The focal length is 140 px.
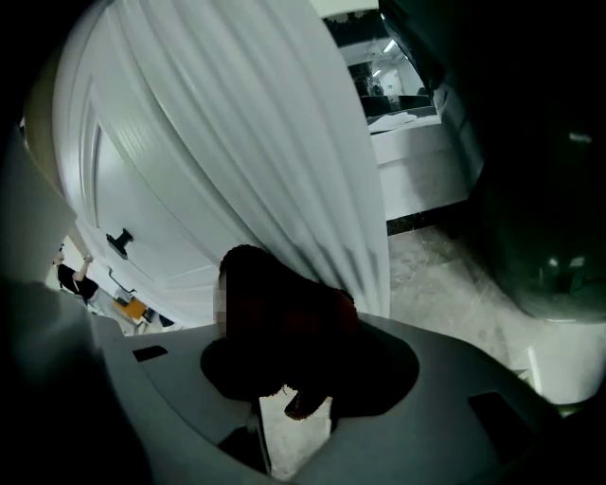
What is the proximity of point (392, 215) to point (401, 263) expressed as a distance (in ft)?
0.675

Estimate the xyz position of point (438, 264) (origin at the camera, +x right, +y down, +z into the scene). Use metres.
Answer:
(0.521, 0.093, 0.446)

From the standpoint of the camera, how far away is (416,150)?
37.2 centimetres

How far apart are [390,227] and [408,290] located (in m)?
0.286

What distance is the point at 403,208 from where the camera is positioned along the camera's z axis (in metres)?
0.523

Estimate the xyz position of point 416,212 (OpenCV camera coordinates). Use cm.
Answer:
(46.6, -12.2, 52.2)

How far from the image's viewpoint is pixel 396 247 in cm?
58.0

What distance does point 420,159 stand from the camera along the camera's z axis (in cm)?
38.7

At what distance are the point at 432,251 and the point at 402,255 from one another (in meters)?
0.131

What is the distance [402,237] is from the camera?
0.594 meters

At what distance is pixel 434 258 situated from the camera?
18.53 inches

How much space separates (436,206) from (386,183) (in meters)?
0.267

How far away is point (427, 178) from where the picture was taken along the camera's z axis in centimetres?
42.4

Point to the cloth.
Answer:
(284,316)

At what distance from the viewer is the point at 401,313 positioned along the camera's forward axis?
420 millimetres
